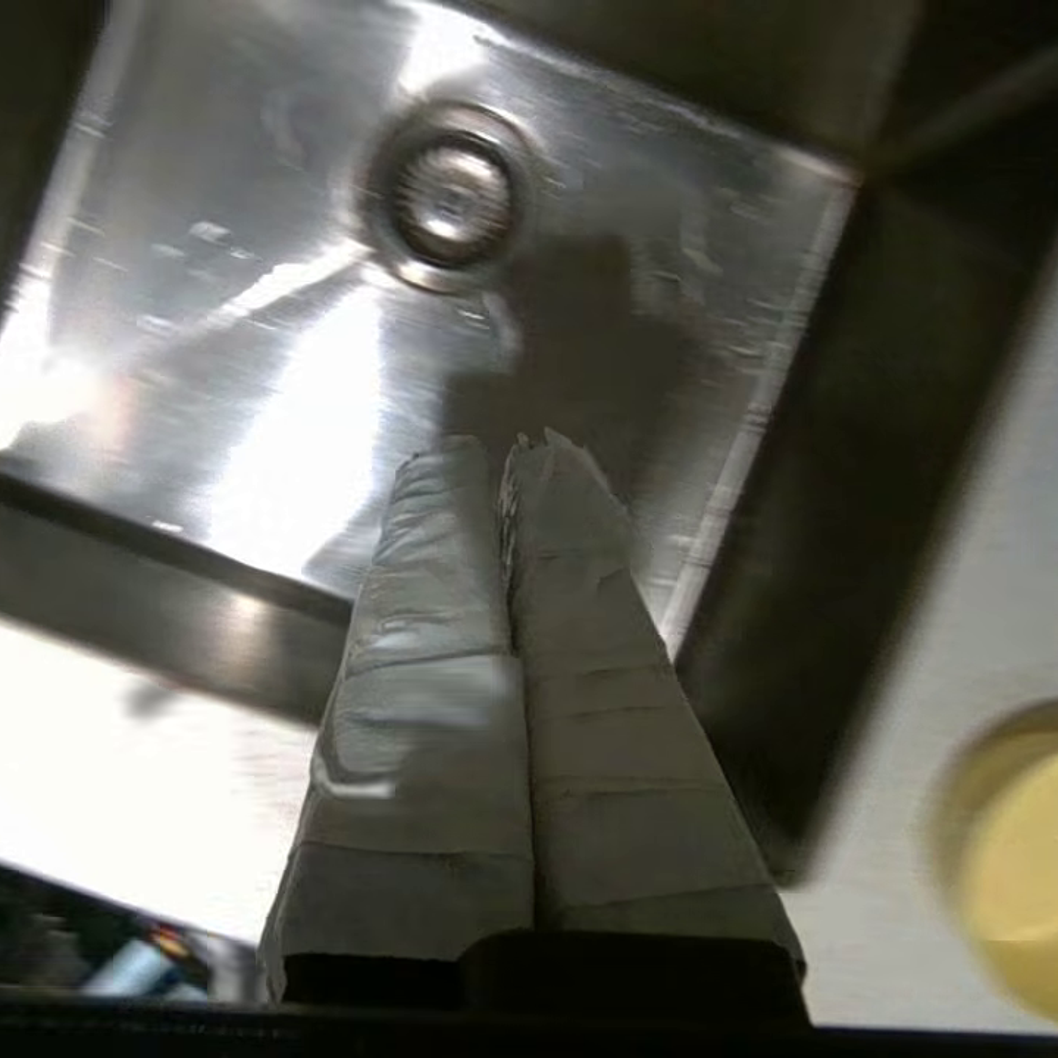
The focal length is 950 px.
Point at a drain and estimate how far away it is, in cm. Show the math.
Location: (444, 203)
Edge pixels: (432, 288), (462, 106)
Apparent size = sqrt((462 - 432)**2 + (288 - 106)**2) = 184 px
Physical size ~ 11.6 cm
Distance from the camera = focal length * physical size / apparent size = 950 * 11.6 / 184 = 59.9 cm
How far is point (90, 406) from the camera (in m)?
0.607
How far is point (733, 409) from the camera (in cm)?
61.0
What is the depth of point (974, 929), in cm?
41.0
